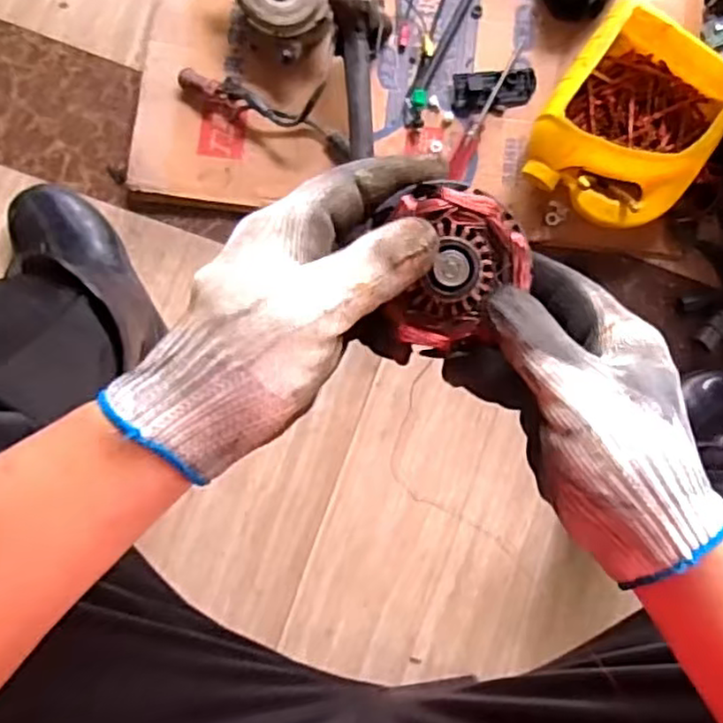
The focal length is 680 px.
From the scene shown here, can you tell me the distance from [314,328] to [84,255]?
0.563 m

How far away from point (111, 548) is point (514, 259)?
7.91 inches

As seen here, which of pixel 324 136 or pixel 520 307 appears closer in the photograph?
pixel 520 307

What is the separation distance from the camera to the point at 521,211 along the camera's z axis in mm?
778

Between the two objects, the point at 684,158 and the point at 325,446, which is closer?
the point at 684,158

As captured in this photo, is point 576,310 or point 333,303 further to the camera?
point 576,310

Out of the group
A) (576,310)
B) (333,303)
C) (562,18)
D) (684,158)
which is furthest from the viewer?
(562,18)

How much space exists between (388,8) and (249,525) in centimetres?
60.8

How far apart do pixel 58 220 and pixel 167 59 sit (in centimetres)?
21.2

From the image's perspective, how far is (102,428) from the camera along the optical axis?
0.282 m

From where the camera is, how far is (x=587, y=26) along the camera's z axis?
73.7 cm

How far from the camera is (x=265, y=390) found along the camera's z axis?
27.1cm

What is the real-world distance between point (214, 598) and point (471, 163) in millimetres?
556

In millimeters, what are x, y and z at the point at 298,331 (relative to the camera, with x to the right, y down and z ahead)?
(-21, -12, 264)

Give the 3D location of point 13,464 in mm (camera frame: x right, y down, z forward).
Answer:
(-122, 35, 286)

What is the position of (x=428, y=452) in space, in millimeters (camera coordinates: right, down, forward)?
(83, 102, 789)

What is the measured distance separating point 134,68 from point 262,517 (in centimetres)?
52.5

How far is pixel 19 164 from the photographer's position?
32.48 inches

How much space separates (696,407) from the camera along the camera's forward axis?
722mm

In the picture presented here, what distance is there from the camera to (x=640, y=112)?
2.345 ft

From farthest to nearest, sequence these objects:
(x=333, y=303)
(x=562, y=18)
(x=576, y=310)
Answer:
(x=562, y=18), (x=576, y=310), (x=333, y=303)

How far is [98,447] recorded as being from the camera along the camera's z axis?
28.0cm

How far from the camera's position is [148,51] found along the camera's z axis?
2.619ft
